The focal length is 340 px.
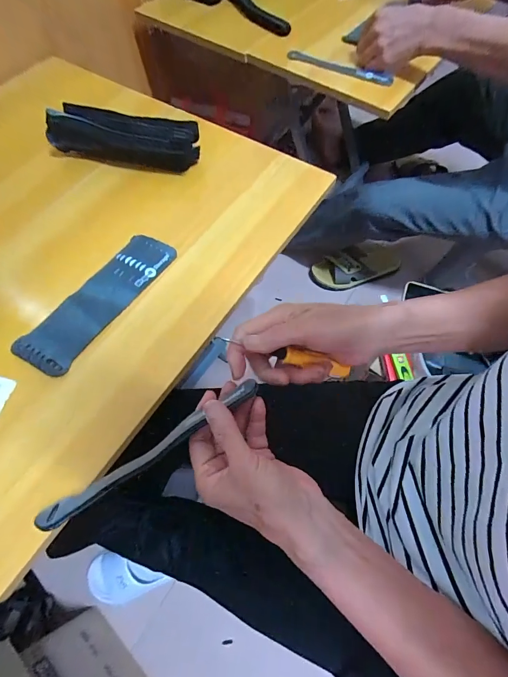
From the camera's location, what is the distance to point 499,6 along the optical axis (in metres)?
0.673

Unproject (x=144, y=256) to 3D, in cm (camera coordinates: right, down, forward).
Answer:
(-13.5, -10.1, 41.9)

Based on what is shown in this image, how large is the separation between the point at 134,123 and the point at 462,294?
45.6 cm

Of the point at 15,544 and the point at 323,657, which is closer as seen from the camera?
the point at 15,544

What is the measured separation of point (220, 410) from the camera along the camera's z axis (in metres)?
0.258

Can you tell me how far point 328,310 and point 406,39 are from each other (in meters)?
0.561

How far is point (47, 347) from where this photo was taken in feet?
1.184

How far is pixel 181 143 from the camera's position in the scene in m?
0.474

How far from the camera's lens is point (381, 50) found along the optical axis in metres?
0.568

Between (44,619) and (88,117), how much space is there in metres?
0.858

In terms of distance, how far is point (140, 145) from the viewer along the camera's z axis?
1.551ft

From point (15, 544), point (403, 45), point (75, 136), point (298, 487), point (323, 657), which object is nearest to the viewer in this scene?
point (298, 487)

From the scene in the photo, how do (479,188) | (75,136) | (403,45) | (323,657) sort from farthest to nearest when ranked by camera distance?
(479,188) > (403,45) > (75,136) > (323,657)

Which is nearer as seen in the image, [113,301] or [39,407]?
[39,407]

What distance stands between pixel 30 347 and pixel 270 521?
303mm

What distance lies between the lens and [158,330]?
0.383 metres

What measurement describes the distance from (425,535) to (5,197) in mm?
712

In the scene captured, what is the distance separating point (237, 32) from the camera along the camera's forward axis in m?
0.721

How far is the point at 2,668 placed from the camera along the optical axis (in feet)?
1.280

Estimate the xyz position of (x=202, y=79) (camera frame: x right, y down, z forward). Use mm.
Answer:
(-127, -634, 831)

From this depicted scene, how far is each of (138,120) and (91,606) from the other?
0.881 metres

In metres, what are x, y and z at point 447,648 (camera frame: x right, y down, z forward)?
(0.123, 0.197, 0.216)
